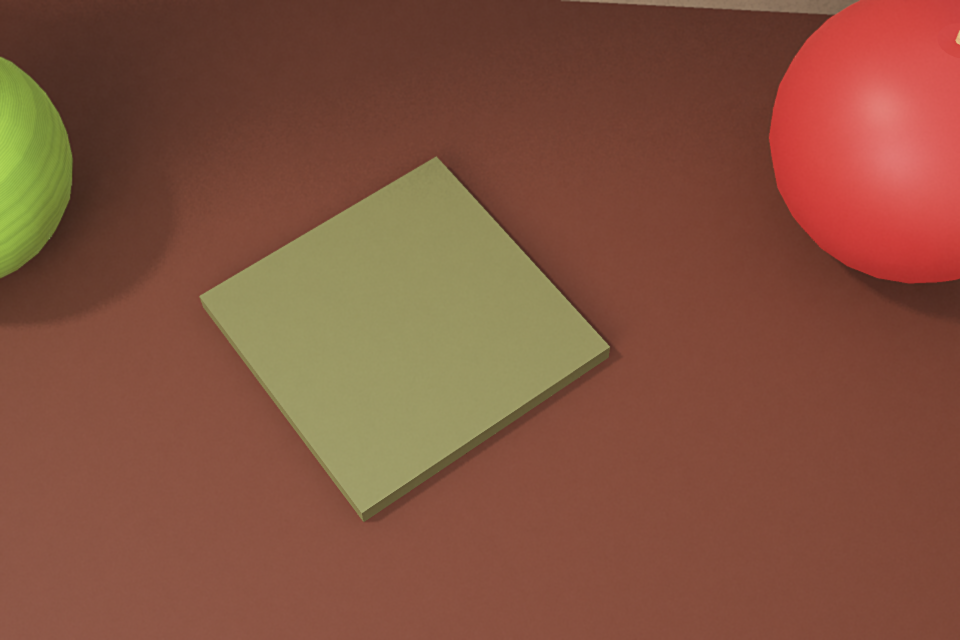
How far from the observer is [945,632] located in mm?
323

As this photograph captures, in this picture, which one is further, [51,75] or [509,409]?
[51,75]

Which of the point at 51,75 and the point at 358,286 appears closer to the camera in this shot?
the point at 358,286

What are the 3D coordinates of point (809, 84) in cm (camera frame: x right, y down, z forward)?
(8.1, -5.8, 33.8)

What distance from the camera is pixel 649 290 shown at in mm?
373

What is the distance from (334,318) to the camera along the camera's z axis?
1.191 ft

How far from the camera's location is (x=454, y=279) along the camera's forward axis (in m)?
0.37

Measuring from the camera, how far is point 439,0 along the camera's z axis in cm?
42.8

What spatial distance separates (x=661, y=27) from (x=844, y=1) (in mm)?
56

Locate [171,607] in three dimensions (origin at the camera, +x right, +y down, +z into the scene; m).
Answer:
(-0.074, 0.068, 0.329)

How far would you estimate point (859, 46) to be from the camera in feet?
1.09

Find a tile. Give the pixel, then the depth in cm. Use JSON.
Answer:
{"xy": [402, 334], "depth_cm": 36.0}

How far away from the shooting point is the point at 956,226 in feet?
1.07

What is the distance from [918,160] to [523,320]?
0.348ft

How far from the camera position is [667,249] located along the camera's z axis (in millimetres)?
380

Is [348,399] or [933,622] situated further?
[348,399]

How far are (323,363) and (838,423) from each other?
13.3 centimetres

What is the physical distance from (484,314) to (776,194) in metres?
0.09
